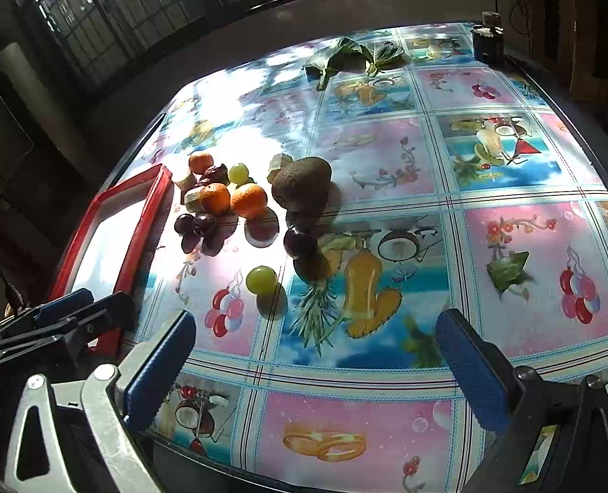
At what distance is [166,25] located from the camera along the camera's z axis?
44.73 inches

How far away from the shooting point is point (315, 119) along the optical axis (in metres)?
0.347

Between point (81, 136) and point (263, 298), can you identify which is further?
point (81, 136)

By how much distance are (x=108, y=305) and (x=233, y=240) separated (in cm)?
14.6

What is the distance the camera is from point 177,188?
0.393 m

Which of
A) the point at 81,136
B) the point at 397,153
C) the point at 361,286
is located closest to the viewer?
the point at 361,286

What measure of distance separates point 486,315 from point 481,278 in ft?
0.094

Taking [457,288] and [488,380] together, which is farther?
[457,288]

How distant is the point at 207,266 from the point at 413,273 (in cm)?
20.1

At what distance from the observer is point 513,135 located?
22.1cm

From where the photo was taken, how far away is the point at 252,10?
1.022m

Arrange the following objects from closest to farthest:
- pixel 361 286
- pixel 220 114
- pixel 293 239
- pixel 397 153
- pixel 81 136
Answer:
pixel 361 286
pixel 293 239
pixel 397 153
pixel 220 114
pixel 81 136

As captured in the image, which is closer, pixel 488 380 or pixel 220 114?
pixel 488 380

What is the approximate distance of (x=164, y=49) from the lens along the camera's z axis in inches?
47.33

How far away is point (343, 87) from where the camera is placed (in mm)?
364

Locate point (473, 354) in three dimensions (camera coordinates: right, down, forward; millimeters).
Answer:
(53, 35, 74)

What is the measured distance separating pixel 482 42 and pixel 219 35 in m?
1.352

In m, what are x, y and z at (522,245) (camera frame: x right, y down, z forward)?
(0.168, 0.001, 0.175)

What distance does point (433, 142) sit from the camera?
25.7 cm

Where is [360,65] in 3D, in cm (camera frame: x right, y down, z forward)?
(8.8, -29.0, 38.9)

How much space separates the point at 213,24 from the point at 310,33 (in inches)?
20.10

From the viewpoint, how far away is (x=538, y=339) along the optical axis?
0.140 meters

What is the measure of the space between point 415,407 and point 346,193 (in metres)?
0.194
